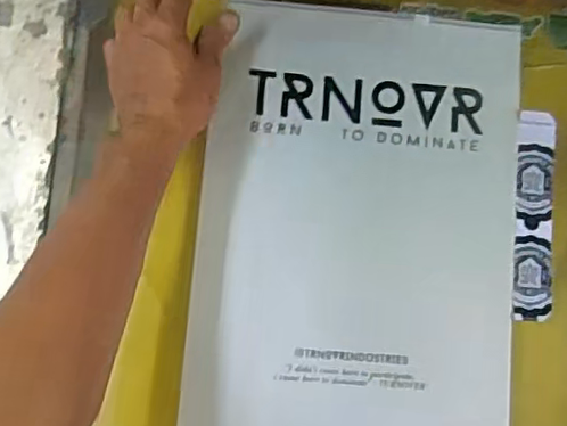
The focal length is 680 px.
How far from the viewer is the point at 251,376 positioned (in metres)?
0.506

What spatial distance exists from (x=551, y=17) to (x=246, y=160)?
31.4 cm

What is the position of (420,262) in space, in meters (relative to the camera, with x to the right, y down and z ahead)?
(0.109, 0.040, 0.534)

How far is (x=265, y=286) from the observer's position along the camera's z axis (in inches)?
20.46

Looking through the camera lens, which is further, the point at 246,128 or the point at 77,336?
the point at 246,128

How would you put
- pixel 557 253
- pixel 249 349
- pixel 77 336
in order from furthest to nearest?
pixel 557 253 → pixel 249 349 → pixel 77 336

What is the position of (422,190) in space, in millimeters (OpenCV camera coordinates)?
(113, -18, 544)

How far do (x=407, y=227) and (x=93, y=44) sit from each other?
0.292 metres

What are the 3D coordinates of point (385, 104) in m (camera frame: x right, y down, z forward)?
(0.083, -0.088, 0.555)

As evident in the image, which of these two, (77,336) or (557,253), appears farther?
(557,253)

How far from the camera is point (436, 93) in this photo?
21.86 inches

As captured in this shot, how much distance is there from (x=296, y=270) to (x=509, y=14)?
0.313m

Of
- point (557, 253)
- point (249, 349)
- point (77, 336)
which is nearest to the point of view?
point (77, 336)

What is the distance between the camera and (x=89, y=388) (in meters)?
0.361

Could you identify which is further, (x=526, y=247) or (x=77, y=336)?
(x=526, y=247)

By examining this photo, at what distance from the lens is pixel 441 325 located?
1.713ft

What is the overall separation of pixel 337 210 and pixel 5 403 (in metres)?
0.291

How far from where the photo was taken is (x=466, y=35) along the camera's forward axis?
0.566 meters

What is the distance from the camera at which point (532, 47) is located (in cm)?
61.4

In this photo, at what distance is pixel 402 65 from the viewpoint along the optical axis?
0.563 metres

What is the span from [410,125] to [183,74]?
19.2 cm

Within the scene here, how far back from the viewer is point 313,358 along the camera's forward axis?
513 mm

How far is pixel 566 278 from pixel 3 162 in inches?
18.47
